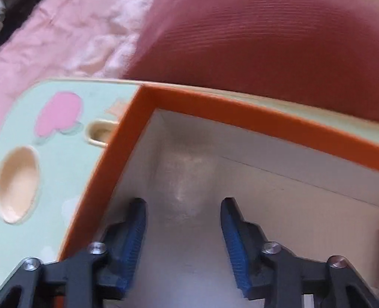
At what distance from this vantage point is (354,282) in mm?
53

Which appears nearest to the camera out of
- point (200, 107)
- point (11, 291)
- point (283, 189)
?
point (11, 291)

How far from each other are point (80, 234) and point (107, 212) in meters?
0.016

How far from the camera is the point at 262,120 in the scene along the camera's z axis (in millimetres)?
84

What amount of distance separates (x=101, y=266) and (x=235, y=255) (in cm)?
5.2

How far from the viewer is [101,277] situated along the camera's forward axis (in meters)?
0.065

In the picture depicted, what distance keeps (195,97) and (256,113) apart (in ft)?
0.078

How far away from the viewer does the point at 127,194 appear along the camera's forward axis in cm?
10.6

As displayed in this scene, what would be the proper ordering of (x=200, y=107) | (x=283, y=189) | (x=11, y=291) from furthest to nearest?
(x=283, y=189)
(x=200, y=107)
(x=11, y=291)

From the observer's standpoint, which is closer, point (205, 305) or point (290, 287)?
point (290, 287)

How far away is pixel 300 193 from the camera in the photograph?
0.126m

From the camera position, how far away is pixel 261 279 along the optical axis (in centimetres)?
6.6

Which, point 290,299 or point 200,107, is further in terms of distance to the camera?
point 200,107

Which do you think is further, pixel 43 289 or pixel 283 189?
pixel 283 189

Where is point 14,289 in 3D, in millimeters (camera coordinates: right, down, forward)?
(-56, 45, 48)

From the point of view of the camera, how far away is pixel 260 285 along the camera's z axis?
6.4 centimetres

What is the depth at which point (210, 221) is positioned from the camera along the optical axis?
126 millimetres

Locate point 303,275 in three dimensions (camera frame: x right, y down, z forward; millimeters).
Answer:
(39, 41, 63)

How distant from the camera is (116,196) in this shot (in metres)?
0.098

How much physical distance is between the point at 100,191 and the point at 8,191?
0.444 ft

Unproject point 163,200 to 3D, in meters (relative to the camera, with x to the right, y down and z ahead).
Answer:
(-0.015, 0.027, 0.130)

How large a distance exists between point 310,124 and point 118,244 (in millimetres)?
82
